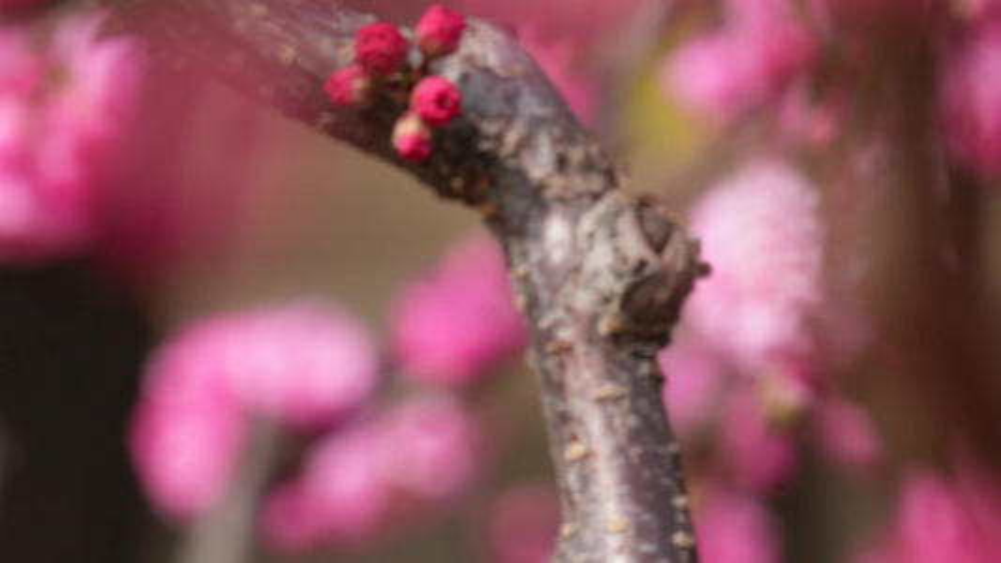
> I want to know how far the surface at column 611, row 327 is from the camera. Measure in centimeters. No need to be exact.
20 centimeters.
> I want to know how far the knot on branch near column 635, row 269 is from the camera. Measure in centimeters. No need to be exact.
20 centimeters.
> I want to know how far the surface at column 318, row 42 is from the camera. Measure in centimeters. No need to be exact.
20 centimeters.
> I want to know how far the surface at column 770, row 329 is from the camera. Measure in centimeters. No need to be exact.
27 centimeters.
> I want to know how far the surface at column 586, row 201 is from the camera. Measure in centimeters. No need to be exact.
20 centimeters.
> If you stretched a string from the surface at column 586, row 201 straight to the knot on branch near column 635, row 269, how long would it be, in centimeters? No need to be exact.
1 centimeter.
